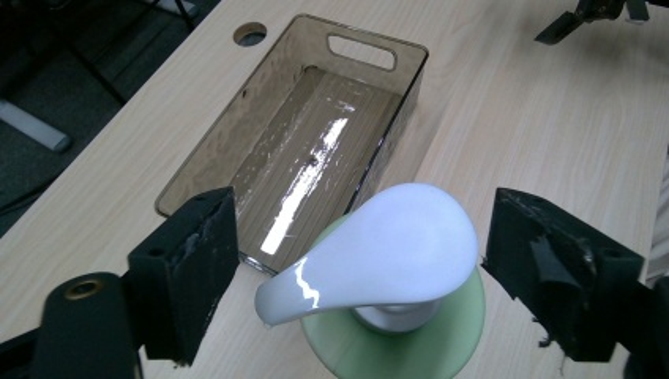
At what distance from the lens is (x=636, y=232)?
320 mm

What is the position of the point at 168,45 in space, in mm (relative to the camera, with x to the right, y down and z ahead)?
(-655, -569, 1338)

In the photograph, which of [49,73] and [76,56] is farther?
[49,73]

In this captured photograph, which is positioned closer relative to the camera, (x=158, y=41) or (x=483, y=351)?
(x=483, y=351)

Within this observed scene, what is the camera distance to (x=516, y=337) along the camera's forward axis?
293 millimetres

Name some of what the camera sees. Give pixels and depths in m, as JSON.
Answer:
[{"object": "bin", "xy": [205, 169], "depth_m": 0.336}]

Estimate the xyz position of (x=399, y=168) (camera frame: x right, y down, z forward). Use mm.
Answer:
(71, -23, 371)

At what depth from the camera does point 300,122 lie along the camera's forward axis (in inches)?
16.00

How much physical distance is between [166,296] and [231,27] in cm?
50.6

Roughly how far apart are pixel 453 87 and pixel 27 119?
4.810 ft

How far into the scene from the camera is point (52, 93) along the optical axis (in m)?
1.283

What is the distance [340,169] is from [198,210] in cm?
29.8

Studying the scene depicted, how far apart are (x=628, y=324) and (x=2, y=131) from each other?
68.25 inches

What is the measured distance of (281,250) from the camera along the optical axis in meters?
0.346

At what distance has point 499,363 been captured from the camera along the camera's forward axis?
0.938 feet

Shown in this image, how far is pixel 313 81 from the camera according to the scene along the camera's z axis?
43.0 centimetres

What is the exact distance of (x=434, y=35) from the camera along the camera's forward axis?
0.451 meters
